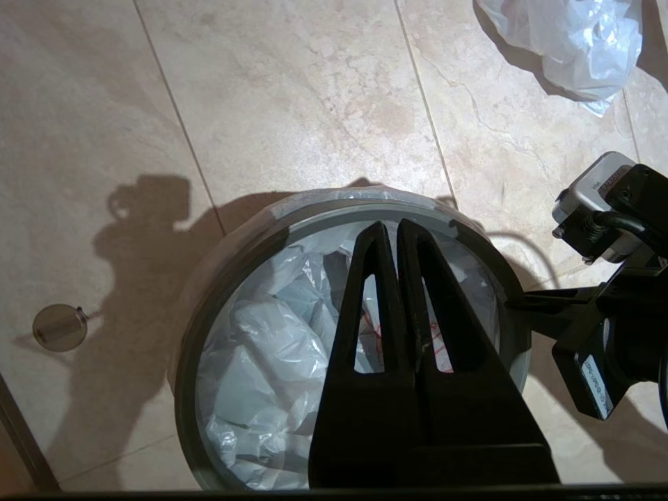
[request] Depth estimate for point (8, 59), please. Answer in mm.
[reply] 519 millimetres.
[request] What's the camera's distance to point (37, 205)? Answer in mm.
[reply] 545 millimetres.
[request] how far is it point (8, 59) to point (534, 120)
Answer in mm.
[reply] 653 millimetres.
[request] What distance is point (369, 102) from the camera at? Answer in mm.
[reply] 584 millimetres.
